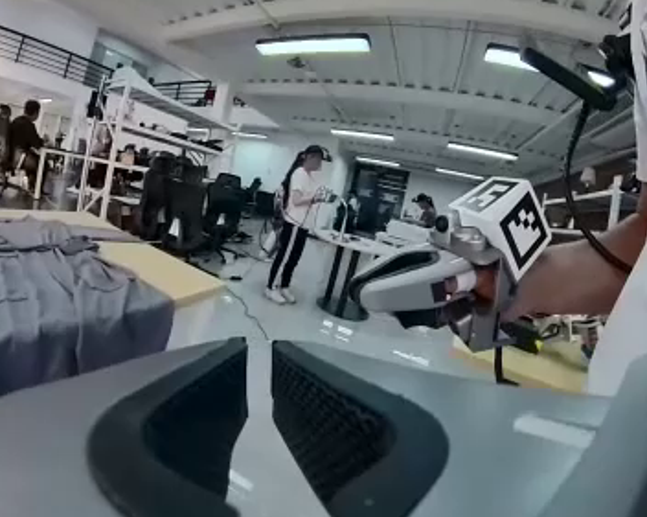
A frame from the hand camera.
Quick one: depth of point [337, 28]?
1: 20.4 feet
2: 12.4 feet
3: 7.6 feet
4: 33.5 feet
3
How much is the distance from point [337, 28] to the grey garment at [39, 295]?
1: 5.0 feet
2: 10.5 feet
2
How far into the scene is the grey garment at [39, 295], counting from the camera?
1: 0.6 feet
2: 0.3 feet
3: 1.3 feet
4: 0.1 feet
3
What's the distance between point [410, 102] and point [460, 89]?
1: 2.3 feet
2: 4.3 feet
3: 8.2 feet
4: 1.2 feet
1
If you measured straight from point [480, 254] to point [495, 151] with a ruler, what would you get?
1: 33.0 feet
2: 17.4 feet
2
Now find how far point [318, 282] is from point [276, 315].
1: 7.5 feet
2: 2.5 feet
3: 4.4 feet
3
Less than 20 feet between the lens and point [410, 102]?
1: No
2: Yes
2
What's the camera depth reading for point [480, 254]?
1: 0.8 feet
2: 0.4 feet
1
